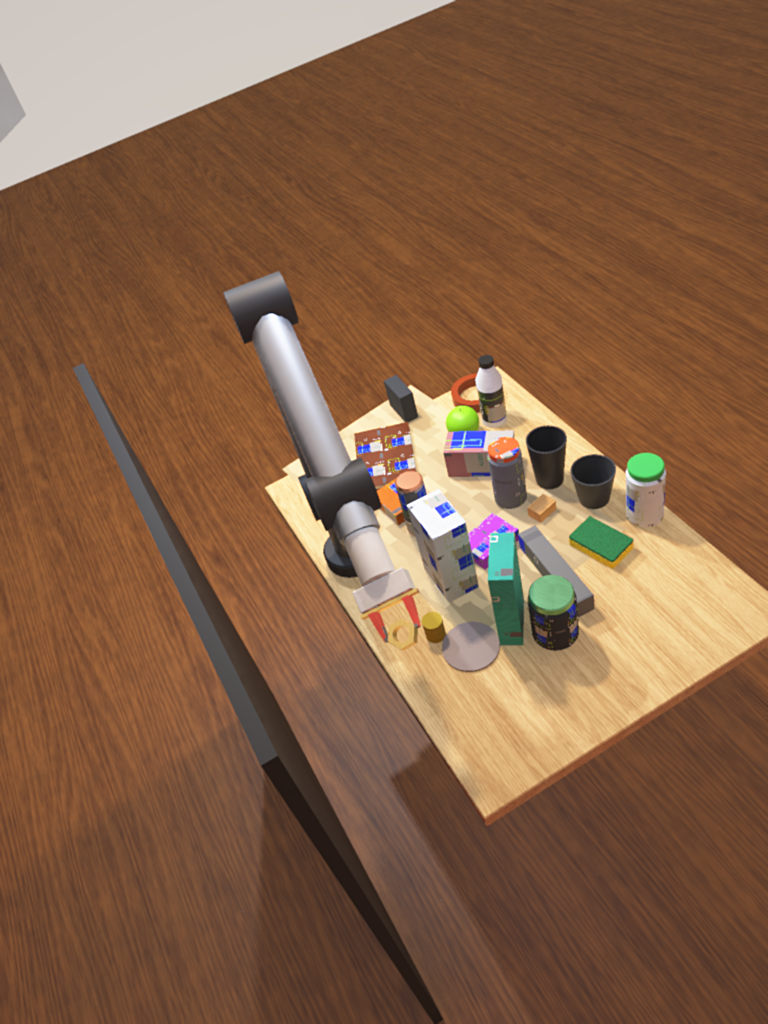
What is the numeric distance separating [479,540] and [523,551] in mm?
83

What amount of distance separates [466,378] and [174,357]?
1938 mm

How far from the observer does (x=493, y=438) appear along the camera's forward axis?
1.685 m

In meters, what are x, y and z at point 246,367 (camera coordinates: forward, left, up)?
(3.345, 0.539, 0.566)

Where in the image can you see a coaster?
[470, 646]

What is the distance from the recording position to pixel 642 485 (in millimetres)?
1465

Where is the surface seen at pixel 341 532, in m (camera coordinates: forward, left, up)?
(1.263, 0.063, -0.030)

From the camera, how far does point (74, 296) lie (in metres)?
4.033

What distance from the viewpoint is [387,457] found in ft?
5.891

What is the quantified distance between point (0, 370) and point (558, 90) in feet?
10.254

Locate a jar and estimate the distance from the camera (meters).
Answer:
[553,612], 1.333 meters

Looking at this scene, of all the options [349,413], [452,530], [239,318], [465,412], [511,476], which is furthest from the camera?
[349,413]

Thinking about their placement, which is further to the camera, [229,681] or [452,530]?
[452,530]

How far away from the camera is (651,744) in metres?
1.977

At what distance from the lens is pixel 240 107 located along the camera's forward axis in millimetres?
5243

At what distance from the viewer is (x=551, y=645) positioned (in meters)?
1.396

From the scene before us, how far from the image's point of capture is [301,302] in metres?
3.584

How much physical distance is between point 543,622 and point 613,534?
0.263 metres

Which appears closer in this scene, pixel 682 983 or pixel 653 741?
pixel 682 983
